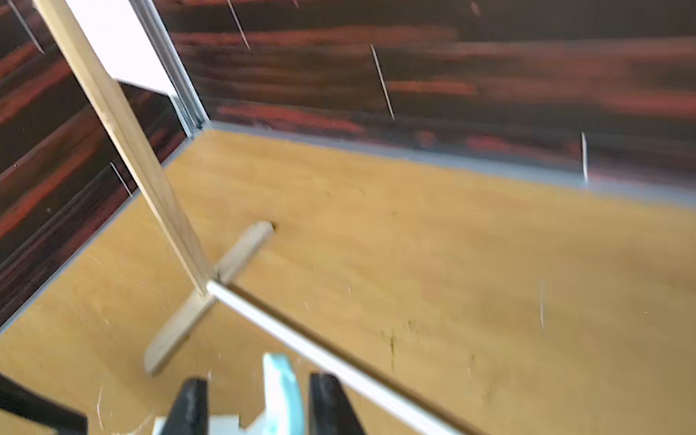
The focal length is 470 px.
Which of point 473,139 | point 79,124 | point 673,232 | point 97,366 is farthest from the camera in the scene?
point 79,124

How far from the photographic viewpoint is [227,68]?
0.808 m

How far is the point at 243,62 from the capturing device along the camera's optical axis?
0.767 m

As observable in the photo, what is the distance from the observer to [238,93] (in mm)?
845

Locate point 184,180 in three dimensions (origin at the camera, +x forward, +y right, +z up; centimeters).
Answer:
(79.8, -28.9, 6.0)

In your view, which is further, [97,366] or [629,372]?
[97,366]

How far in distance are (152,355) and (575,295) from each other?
1.447 feet

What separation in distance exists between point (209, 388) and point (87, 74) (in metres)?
0.330

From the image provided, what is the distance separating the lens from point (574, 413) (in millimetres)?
440

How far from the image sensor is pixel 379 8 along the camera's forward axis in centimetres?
56.7

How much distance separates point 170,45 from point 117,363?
0.556m

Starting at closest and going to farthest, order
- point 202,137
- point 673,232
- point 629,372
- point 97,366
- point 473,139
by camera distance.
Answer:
1. point 629,372
2. point 673,232
3. point 97,366
4. point 473,139
5. point 202,137

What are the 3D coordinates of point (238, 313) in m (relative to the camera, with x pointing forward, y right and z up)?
(0.575, -0.135, -0.104)

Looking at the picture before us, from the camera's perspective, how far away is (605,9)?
468mm

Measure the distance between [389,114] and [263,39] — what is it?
0.222m

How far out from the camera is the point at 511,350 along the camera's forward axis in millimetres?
482

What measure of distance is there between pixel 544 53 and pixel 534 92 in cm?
4.9

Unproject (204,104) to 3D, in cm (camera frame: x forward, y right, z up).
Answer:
(93.4, -30.1, 22.0)

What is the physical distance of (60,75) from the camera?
712mm

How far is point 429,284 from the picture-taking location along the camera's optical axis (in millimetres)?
547

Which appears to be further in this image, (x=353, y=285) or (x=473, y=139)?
(x=473, y=139)

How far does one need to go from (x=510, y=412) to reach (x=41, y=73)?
765 mm
